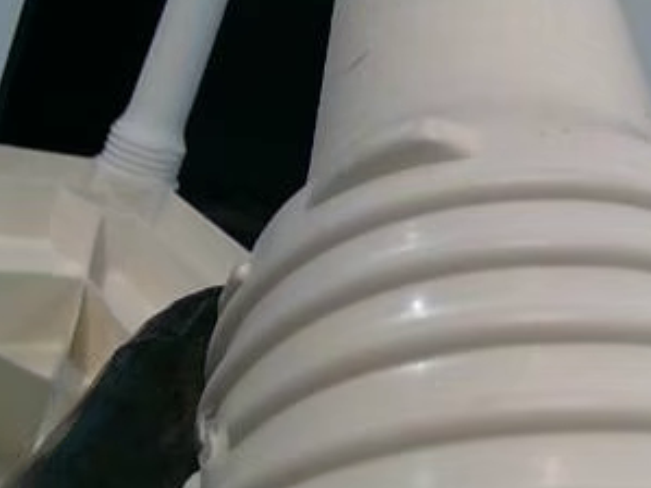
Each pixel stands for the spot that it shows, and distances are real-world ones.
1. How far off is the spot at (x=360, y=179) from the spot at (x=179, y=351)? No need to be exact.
The distance of the spot at (x=179, y=351) from the spot at (x=360, y=179) is about 1 in.
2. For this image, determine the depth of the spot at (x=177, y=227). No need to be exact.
The camera depth at the spot at (x=177, y=227) is 22 in.
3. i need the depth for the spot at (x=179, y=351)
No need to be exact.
From the lens, the spot at (x=179, y=351) is about 3 in away.
